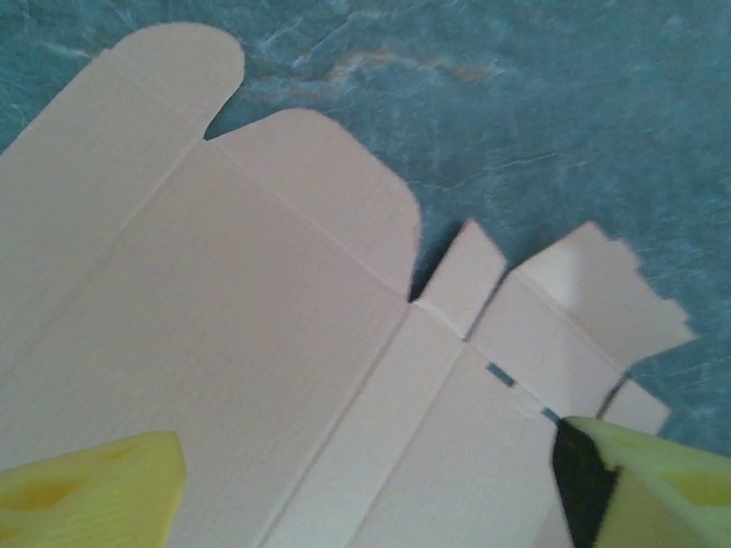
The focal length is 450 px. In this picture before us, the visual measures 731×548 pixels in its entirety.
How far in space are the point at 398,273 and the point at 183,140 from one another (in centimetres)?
9.8

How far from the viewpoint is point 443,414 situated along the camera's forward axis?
207 millimetres

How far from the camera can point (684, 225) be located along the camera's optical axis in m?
0.277

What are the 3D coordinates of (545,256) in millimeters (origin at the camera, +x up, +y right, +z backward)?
(10, 95, -229)

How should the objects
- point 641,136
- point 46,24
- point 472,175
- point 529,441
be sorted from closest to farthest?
point 46,24, point 472,175, point 529,441, point 641,136

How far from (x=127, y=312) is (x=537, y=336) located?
187mm

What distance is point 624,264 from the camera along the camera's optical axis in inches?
10.03

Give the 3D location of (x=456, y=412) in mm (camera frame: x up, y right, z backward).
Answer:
(-64, 45, -210)

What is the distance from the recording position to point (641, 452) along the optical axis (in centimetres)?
7.0

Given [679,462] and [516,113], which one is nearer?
[679,462]

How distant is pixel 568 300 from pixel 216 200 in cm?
18.3

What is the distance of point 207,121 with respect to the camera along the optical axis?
0.159m

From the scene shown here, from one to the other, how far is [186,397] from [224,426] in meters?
0.018

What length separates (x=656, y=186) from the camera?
0.264m

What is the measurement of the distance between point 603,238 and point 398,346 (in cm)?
13.9

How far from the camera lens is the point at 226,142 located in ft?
0.533

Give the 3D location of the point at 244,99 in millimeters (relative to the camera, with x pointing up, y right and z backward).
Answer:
(64, -42, -164)

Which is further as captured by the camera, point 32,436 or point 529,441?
point 529,441

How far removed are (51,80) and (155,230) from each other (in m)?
0.055

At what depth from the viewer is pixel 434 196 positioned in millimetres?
200

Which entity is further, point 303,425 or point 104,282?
point 303,425

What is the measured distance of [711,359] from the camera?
294mm

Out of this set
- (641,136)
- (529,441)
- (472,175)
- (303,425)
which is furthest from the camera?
(641,136)
